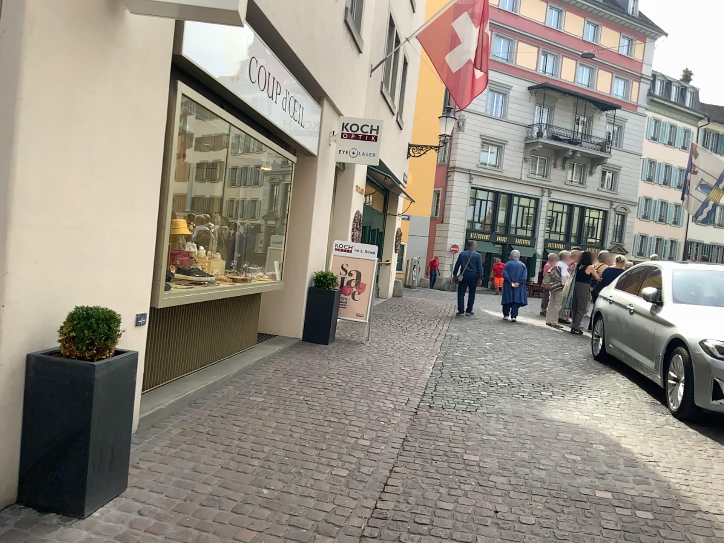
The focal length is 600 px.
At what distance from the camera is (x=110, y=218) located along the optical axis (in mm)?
3225

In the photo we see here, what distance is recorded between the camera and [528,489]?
3.45 meters

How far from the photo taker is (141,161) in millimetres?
3467

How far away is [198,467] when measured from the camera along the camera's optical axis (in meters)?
3.35

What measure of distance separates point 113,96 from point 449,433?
10.4 ft

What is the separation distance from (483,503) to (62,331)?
7.58 feet

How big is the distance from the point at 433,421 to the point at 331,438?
1.00 meters

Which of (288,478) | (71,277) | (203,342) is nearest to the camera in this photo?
(71,277)

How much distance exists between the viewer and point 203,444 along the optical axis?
3.68 m

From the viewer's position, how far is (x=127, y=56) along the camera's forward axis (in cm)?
323

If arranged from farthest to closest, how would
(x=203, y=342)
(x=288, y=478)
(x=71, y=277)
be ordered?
(x=203, y=342) > (x=288, y=478) > (x=71, y=277)

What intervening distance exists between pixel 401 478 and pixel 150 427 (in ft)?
5.34

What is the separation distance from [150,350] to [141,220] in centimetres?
117

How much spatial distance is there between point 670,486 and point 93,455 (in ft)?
10.6

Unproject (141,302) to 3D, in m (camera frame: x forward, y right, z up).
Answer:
(3.63, -1.30, -0.19)

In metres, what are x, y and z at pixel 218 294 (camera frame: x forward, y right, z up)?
(4.72, -1.09, -0.18)

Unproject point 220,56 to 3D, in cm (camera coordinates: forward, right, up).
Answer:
(461, -104, 165)

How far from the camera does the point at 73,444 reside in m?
2.66

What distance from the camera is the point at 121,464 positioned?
293cm

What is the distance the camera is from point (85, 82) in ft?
9.48

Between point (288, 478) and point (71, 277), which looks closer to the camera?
point (71, 277)
